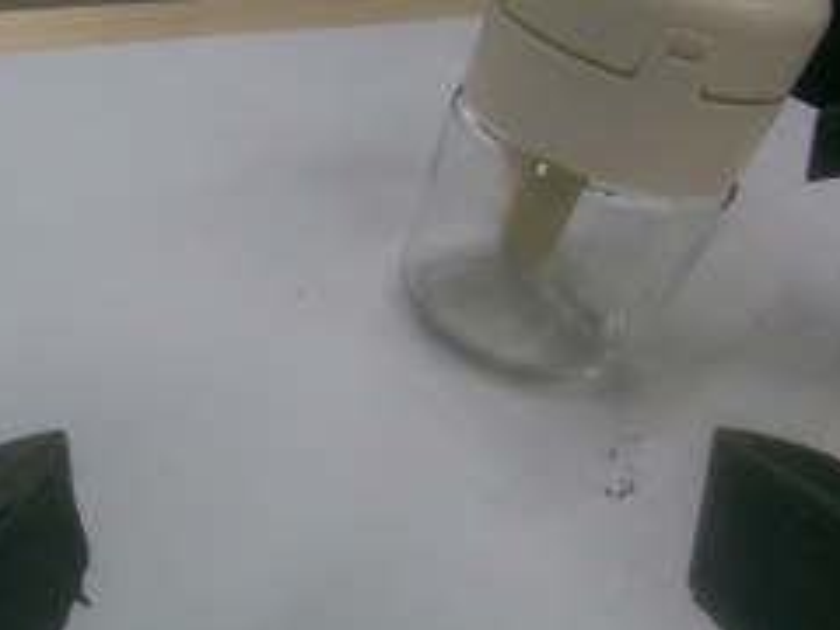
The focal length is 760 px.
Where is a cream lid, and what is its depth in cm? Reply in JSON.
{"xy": [635, 89], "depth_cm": 17.4}
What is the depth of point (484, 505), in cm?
20.2
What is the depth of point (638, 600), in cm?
18.9
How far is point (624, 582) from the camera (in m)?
0.19
